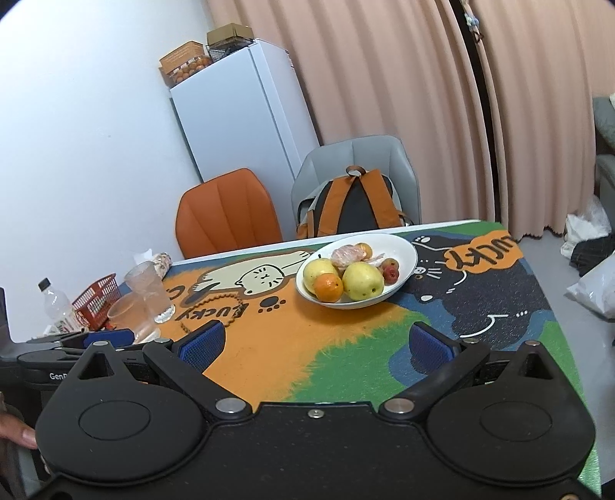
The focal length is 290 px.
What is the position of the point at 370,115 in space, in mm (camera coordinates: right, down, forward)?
(306, -768, 1447)

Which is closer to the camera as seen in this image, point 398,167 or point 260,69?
point 398,167

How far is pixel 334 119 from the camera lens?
1.50 metres

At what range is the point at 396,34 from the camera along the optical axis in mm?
1143

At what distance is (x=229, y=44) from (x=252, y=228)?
2.956 feet

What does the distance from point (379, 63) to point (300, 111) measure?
512 millimetres

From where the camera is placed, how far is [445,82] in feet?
4.01

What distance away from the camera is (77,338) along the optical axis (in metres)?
0.19

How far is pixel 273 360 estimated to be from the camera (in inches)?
15.03

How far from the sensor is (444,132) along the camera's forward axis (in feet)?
4.47

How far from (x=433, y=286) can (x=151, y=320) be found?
53.0 cm

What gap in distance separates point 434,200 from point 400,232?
1.13 metres

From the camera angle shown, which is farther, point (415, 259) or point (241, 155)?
point (241, 155)

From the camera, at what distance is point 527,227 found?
4.819ft

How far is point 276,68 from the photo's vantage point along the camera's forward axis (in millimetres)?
1115

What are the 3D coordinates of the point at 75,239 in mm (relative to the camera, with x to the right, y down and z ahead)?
(-815, -48, 715)

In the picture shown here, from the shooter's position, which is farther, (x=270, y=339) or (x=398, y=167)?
(x=398, y=167)

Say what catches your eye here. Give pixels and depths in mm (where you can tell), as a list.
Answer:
- plastic bottle (56,308)
- small brown fruit (365,248): 505 mm
- red basket (96,300): 615 mm
- pears (362,281): 386 mm
